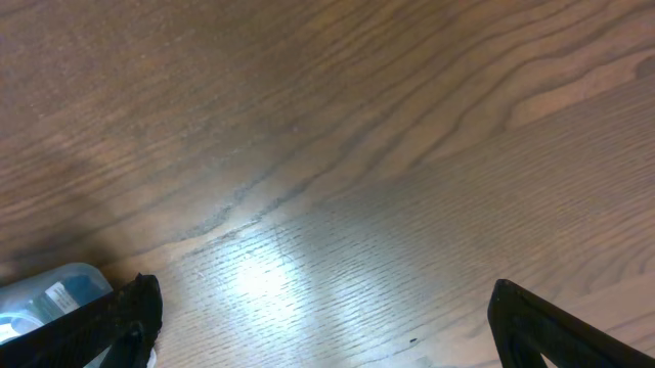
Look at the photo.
1. What distance is the spot at (127, 230) from the camera at, in centimetres?
24.7
2. How far away does the spot at (339, 130) sit from the point where this was shot, in centimetres?
23.8
3. Please determine how far apart the spot at (24, 111) and the spot at (98, 74) are. Measure in centimetres.
5.7
4. Depth check: is the spot at (235, 80) in front of the spot at (451, 186) from the camera's point of view? (Y/N)
Y
5. Determine the distance from the spot at (451, 186) to the spot at (127, 230). Measure in centimetres.
24.9
6. Find the distance between the spot at (358, 143) and the camera. Measure in centimetres.
24.2
